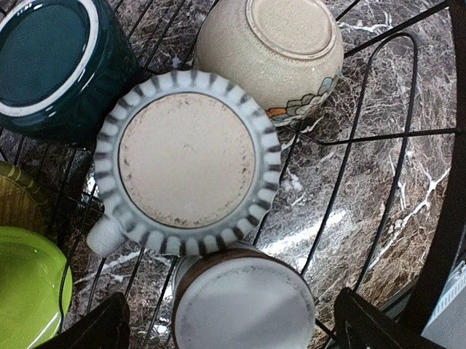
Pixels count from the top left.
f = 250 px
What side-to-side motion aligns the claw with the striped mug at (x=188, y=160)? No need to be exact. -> Left 2 centimeters
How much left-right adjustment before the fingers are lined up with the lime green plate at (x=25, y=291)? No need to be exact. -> Left 15 centimeters
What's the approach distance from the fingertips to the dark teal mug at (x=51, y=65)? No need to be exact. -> 3 centimeters
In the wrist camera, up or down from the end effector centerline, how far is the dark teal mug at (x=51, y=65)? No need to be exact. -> Up 10 centimeters
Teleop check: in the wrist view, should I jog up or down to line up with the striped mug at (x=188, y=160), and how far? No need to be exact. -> Up 5 centimeters
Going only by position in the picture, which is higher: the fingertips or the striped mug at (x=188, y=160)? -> The striped mug at (x=188, y=160)
